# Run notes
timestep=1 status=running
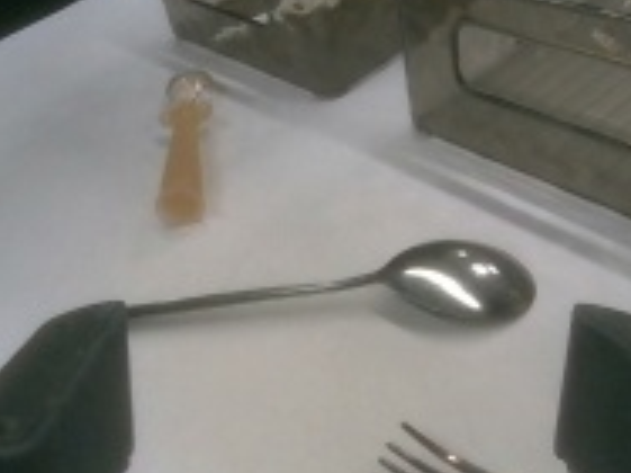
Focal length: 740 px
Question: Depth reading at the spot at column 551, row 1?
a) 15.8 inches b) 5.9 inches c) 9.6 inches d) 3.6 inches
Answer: c)

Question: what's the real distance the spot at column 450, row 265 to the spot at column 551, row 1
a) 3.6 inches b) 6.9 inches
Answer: a)

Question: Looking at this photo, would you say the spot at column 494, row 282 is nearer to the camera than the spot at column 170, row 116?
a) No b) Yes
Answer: b)

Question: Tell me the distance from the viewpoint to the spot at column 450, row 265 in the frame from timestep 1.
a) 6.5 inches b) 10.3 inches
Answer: b)

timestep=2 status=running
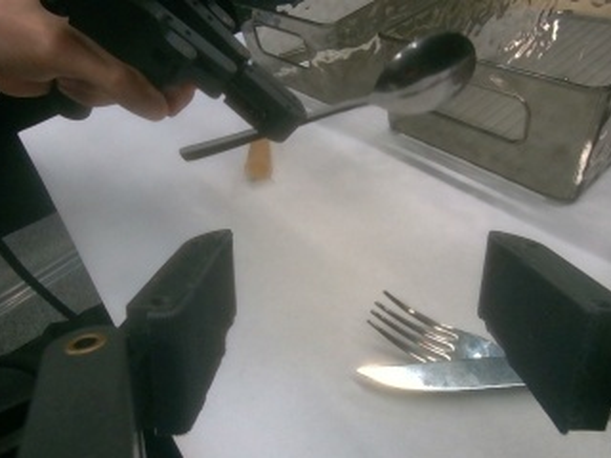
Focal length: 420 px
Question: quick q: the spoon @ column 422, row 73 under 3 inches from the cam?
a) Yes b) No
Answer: b)

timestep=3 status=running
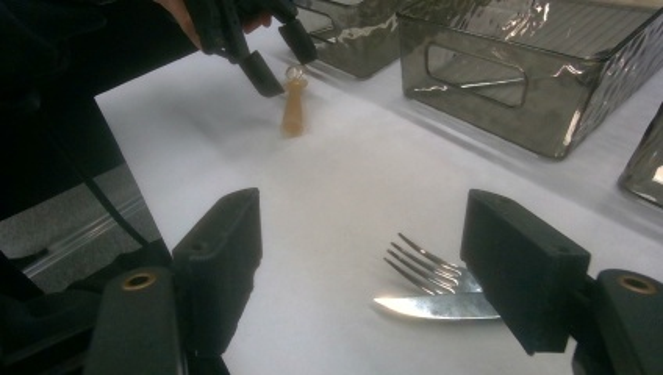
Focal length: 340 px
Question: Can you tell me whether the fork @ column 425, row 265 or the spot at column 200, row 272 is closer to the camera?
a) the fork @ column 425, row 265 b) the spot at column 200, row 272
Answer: b)

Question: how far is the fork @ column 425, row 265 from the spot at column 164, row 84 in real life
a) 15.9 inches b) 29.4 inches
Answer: a)

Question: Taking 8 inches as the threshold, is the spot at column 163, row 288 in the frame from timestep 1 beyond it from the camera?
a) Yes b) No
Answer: a)

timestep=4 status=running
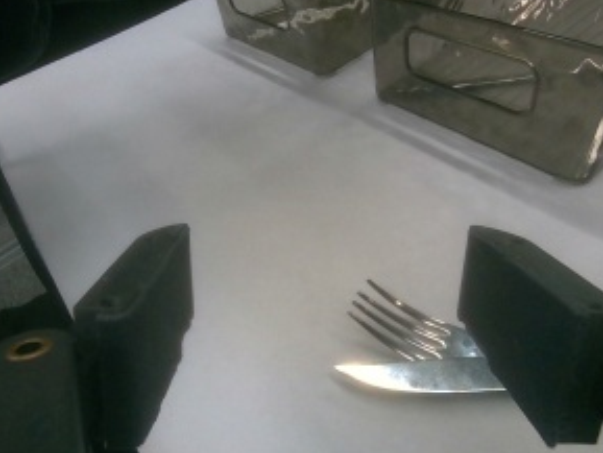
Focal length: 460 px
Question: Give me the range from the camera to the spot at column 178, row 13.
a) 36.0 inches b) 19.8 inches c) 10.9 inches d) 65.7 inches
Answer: b)

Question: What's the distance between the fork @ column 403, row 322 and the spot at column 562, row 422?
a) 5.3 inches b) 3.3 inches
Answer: a)

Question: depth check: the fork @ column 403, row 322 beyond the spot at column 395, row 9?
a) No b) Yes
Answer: a)

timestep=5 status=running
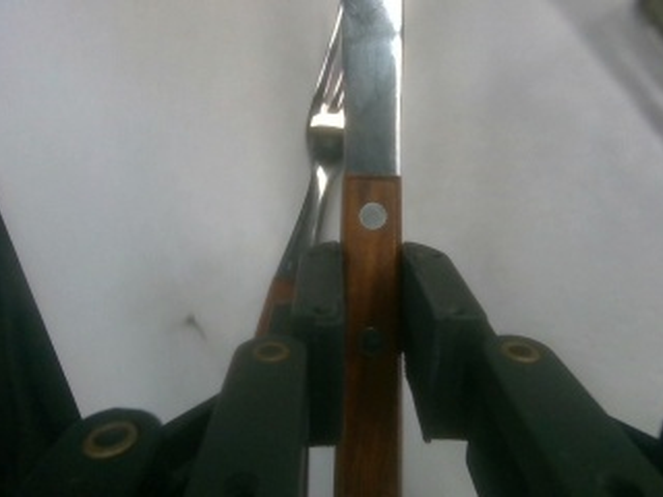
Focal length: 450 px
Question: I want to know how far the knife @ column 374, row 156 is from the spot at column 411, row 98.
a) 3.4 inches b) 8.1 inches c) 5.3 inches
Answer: a)

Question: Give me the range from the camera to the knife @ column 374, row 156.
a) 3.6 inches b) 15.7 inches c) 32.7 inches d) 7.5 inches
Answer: a)

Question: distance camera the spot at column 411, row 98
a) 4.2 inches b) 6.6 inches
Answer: b)

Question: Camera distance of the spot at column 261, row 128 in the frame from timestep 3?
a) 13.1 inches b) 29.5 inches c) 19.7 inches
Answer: a)

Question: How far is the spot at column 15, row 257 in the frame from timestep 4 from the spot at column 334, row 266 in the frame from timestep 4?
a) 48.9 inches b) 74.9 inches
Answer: a)

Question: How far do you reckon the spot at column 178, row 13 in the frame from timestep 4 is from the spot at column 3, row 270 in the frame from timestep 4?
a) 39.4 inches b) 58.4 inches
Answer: a)

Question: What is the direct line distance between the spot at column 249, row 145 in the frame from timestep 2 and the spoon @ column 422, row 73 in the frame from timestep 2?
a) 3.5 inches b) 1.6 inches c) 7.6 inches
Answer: c)

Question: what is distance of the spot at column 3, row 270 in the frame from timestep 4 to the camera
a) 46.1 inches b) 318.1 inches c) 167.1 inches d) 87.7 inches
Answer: a)

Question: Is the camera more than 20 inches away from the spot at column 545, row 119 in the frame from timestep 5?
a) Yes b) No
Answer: b)

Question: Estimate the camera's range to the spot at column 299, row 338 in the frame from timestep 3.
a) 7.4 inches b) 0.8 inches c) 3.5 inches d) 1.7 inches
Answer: a)

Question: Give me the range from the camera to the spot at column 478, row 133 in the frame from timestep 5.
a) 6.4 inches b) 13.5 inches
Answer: a)

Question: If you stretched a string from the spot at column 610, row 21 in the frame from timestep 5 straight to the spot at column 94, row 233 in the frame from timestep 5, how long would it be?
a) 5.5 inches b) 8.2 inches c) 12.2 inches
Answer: b)

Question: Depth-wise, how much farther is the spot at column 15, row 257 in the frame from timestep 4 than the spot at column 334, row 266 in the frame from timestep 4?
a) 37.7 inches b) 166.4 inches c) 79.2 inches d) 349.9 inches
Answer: a)

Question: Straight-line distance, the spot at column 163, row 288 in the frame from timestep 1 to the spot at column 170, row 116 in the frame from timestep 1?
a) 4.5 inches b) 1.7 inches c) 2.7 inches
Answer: a)

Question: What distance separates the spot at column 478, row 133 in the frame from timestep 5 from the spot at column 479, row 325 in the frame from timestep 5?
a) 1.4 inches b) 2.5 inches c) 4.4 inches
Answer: c)

